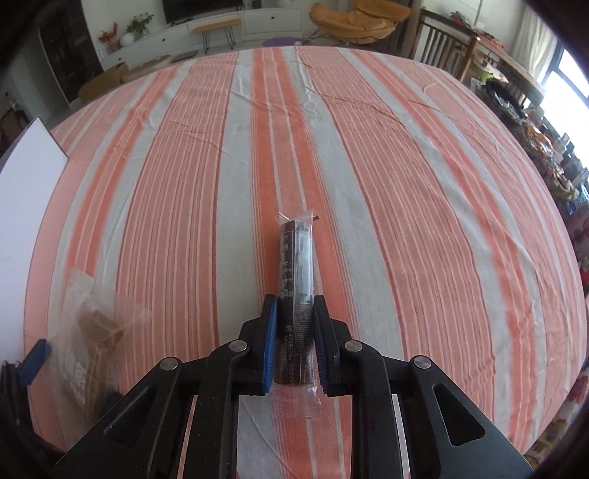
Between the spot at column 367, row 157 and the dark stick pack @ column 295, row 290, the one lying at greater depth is the spot at column 367, row 157.
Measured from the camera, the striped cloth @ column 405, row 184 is 16.7 centimetres away.
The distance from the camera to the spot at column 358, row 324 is 12.2 centimetres.
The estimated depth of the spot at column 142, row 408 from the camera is 4.4 centimetres.
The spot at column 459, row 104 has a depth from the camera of 25.5 centimetres.
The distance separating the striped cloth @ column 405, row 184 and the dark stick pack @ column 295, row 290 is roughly 12.9 centimetres.
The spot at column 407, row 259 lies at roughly 13.9 centimetres from the camera.
